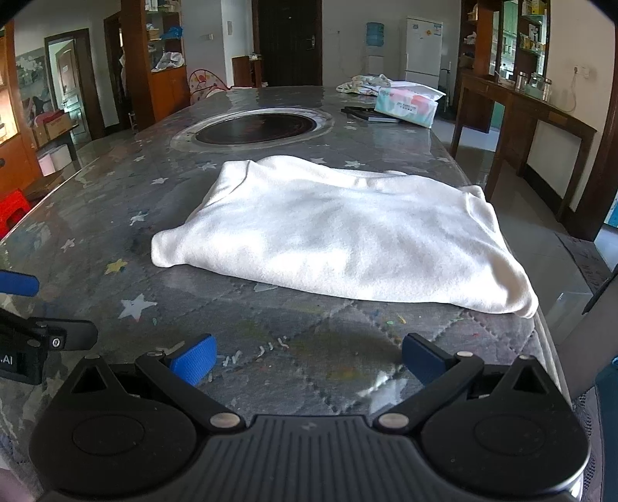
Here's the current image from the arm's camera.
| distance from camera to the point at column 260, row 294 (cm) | 18.7 |
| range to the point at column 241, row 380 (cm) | 14.3 |
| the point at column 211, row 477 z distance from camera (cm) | 3.8 |
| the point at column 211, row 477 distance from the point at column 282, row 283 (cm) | 14.6 |
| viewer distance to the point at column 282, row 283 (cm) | 18.2 |
